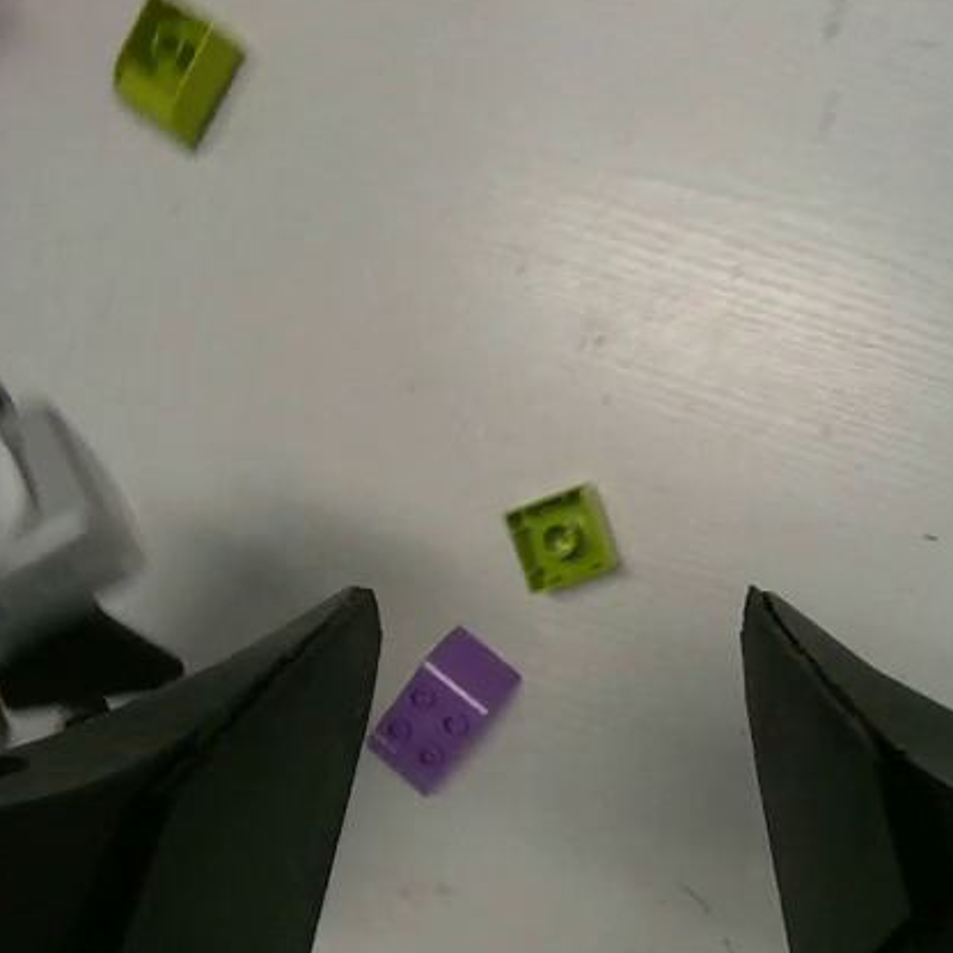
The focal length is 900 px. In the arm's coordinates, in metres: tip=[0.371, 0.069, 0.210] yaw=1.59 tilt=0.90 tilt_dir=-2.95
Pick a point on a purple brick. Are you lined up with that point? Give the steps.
Purple brick: pixel (457, 690)
Where the gripper would land if lowered vertically: (687, 555)
Offset right in the image ≈ -0.084 m
Offset up in the image ≈ -0.051 m
Image right, in the arm's axes = (cos(yaw), sin(yaw)) = (cos(1.59), sin(1.59)) = (-0.019, 1.000)
Image up, in the arm's axes = (-sin(yaw), cos(yaw)) = (-1.000, -0.019)
Move = offset right × image right + offset up × image up = -0.084 × (-0.019, 1.000) + (-0.051) × (-1.000, -0.019) = (0.053, -0.083) m
Goal = tip + move = (0.371, 0.069) + (0.053, -0.083) = (0.424, -0.014) m
Distance to move = √(0.053² + (-0.083)²) = 0.098 m
Lined up (within 0.02 m)? 0.098 ≥ 0.02, so no
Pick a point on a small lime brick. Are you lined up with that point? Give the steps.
Small lime brick: pixel (177, 62)
Where the gripper would land if lowered vertically: (687, 555)
Offset right in the image ≈ -0.196 m
Offset up in the image ≈ 0.190 m
Image right, in the arm's axes = (cos(yaw), sin(yaw)) = (cos(1.59), sin(1.59)) = (-0.019, 1.000)
Image up, in the arm's axes = (-sin(yaw), cos(yaw)) = (-1.000, -0.019)
Move = offset right × image right + offset up × image up = -0.196 × (-0.019, 1.000) + 0.190 × (-1.000, -0.019) = (-0.186, -0.200) m
Goal = tip + move = (0.371, 0.069) + (-0.186, -0.200) = (0.185, -0.131) m
Distance to move = √((-0.186)² + (-0.200)²) = 0.273 m
Lined up (within 0.02 m)? 0.273 ≥ 0.02, so no
